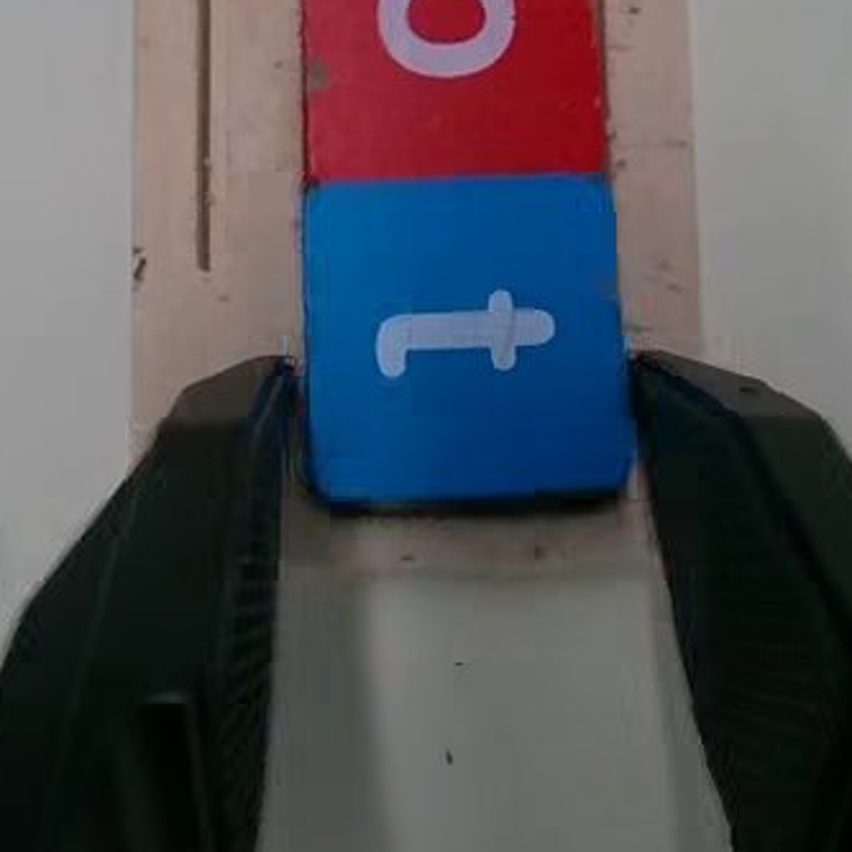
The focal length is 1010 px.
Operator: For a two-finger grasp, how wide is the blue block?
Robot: 1.2 inches.
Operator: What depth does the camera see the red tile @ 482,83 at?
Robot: 4.0 inches.
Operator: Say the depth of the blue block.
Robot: 4.0 inches.
